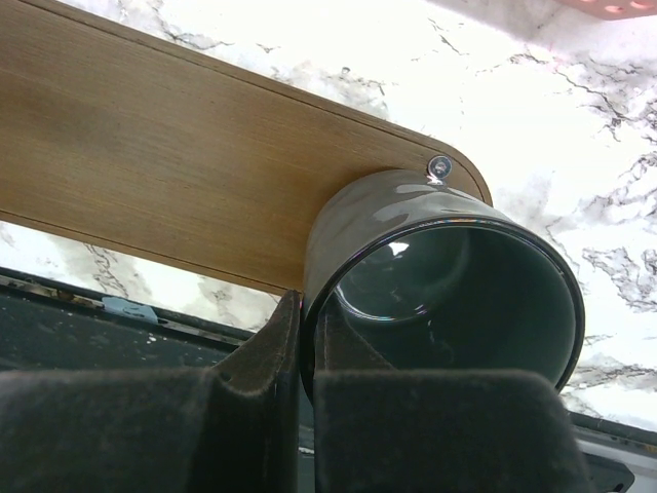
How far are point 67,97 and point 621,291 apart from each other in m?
0.332

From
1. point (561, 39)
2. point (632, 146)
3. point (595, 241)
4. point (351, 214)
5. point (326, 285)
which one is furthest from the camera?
point (595, 241)

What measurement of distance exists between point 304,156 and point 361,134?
0.094 ft

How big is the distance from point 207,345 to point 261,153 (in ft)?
0.445

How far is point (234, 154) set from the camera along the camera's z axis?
18.5cm

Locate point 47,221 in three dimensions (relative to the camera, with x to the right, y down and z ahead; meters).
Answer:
(-0.136, -0.013, 0.191)

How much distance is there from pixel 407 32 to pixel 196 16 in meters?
0.101

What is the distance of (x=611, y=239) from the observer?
247 mm

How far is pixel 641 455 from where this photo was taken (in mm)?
319

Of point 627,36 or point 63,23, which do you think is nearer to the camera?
point 63,23

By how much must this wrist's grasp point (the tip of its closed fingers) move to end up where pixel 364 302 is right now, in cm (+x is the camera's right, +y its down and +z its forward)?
(2.3, 0.8, 5.9)

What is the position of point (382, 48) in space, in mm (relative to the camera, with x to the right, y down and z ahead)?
(25, -99, 198)

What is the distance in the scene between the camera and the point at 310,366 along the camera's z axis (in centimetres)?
12.1

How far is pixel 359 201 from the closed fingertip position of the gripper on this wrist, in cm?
4.2

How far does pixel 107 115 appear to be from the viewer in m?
0.175

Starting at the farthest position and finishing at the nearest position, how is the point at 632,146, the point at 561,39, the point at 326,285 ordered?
the point at 632,146
the point at 561,39
the point at 326,285

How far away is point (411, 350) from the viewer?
0.189 metres

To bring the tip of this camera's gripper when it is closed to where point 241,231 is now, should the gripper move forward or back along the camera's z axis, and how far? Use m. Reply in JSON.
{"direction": "forward", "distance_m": 0.051}

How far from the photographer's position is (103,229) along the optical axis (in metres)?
0.194

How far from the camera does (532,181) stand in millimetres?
229

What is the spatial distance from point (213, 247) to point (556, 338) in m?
0.154

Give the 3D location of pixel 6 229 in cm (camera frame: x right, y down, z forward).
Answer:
(-17.8, -1.1, 21.7)

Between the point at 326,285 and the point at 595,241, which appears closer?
the point at 326,285

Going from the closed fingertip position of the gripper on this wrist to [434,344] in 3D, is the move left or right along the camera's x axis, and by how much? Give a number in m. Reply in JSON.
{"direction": "right", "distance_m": 0.054}

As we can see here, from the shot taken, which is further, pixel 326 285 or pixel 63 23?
pixel 63 23

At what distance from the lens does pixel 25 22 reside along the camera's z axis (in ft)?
0.525

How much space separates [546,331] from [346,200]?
9.0 centimetres
